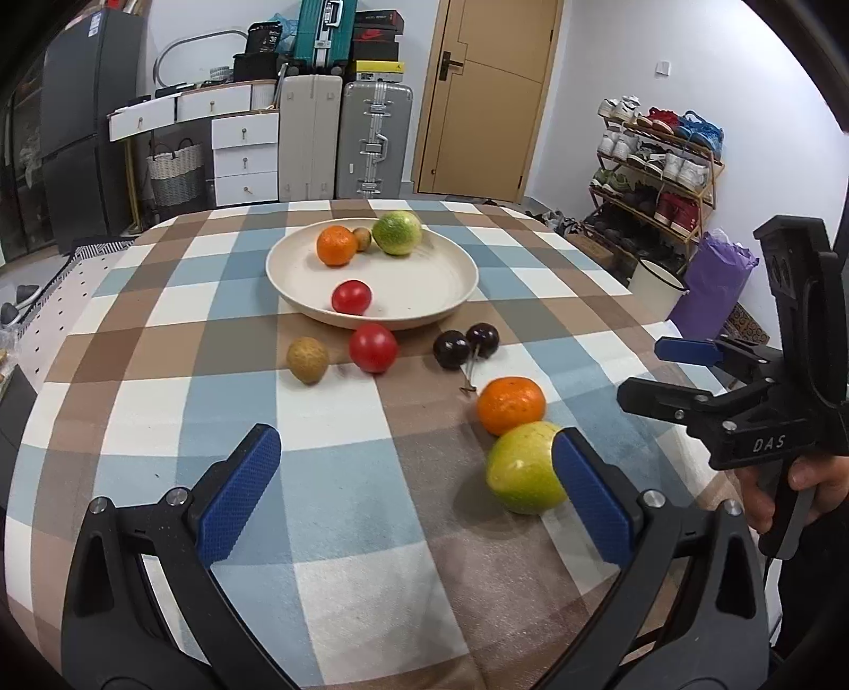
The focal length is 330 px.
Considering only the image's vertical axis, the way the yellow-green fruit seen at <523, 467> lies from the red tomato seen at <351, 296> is down.
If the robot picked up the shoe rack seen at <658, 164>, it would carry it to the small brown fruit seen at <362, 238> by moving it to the left in the frame.
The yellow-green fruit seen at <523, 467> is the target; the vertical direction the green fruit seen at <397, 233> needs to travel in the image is down.
